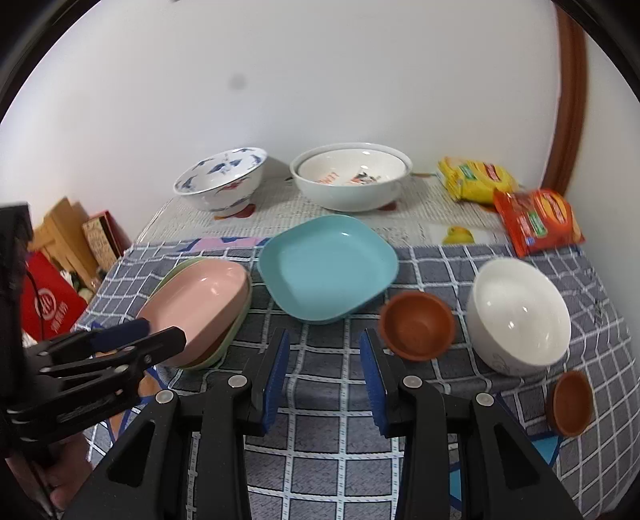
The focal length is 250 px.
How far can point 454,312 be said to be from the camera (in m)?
0.24

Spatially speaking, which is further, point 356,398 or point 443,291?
point 443,291

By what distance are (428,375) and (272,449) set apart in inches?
5.97

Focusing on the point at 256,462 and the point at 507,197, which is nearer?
the point at 256,462

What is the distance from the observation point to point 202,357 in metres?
0.20

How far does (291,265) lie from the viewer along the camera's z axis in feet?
1.00

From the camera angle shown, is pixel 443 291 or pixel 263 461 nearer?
pixel 263 461

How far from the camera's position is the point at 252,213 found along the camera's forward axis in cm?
41.5

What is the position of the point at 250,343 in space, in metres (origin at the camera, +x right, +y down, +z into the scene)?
(-0.078, 0.074, 0.242)

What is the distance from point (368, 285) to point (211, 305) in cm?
17.8

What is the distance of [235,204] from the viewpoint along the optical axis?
0.39 meters

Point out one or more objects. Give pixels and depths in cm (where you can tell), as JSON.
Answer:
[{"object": "green plate", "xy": [176, 272], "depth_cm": 27.4}, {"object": "large white bowl", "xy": [352, 176], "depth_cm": 44.2}, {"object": "blue plate", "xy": [328, 268], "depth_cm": 29.7}, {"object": "small brown bowl", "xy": [418, 324], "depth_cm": 22.9}, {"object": "pink plate", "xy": [200, 300], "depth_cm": 25.9}, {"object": "blue-patterned bowl", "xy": [220, 180]}]

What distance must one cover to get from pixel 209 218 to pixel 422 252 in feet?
1.22

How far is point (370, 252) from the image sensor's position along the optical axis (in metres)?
0.29

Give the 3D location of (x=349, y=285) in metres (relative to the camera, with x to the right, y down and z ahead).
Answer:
(0.027, 0.015, 0.278)

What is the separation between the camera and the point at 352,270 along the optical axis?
290 mm

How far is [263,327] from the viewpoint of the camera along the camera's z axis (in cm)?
25.2

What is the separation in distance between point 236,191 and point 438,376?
372mm
